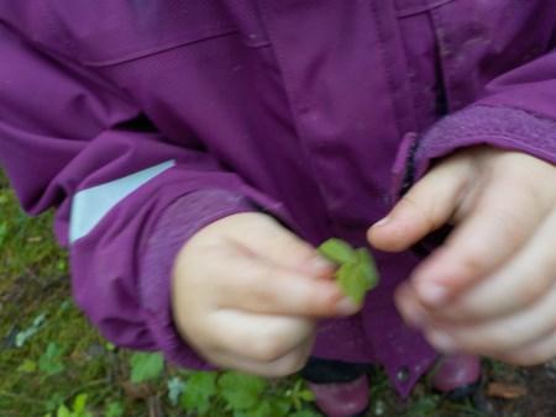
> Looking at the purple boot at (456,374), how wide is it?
about 0.2 feet
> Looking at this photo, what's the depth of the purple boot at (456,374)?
about 4.7 feet
